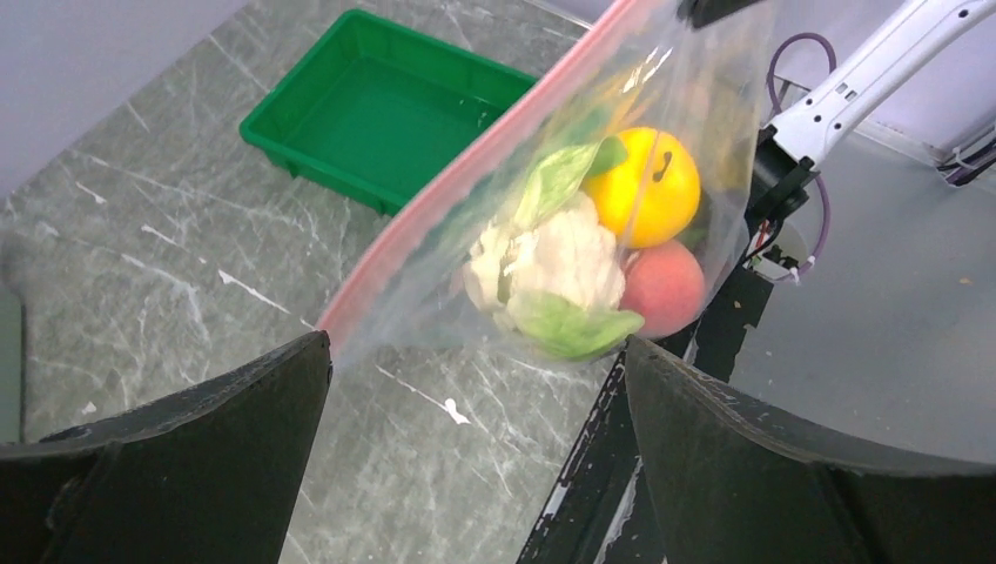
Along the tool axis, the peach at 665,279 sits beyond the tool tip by 5.1 inches.
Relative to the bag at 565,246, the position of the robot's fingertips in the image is lower.
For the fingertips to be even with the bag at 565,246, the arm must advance 4.5 inches.
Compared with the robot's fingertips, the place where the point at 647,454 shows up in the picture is lower.
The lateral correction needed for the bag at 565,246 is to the right.
